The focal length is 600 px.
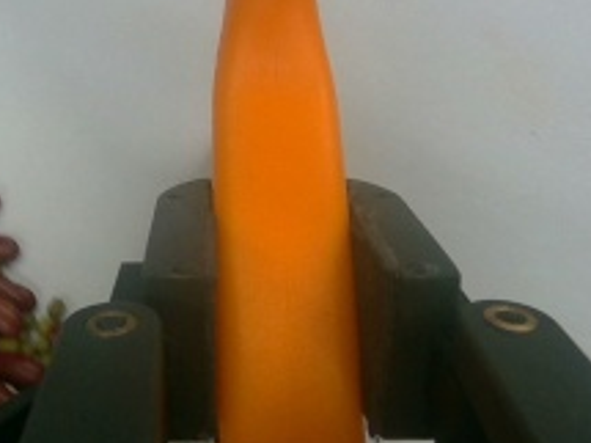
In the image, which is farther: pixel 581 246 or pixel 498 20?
pixel 498 20

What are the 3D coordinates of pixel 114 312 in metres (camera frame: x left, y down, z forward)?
(0.023, 0.011, 0.072)

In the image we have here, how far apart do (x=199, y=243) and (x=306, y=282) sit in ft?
0.05

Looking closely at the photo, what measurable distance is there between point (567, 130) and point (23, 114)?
6.52 inches

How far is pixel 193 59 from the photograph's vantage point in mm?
180

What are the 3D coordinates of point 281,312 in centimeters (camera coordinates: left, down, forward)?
(0.2, 1.3, 8.4)

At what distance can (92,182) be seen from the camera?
0.527ft

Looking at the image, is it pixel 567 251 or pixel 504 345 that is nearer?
pixel 504 345

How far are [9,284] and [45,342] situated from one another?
0.058 ft

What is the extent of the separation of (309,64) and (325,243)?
2.6 centimetres

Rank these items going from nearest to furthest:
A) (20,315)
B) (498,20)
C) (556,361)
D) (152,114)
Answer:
(556,361), (20,315), (152,114), (498,20)

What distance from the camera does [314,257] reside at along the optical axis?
8.7 centimetres

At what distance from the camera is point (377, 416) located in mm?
82

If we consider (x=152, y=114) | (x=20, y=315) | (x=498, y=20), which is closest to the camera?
(x=20, y=315)

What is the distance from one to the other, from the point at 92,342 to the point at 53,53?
0.432 ft

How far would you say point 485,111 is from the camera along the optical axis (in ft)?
0.64

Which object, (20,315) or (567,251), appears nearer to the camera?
(20,315)

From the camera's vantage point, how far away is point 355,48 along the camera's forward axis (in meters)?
0.19

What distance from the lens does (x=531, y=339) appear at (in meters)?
0.07

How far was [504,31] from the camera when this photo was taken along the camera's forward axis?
0.676 ft

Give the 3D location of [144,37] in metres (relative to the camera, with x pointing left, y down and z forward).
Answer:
(0.046, -0.056, 0.179)

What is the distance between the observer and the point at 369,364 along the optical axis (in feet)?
0.28

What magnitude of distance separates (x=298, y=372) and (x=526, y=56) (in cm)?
16.1
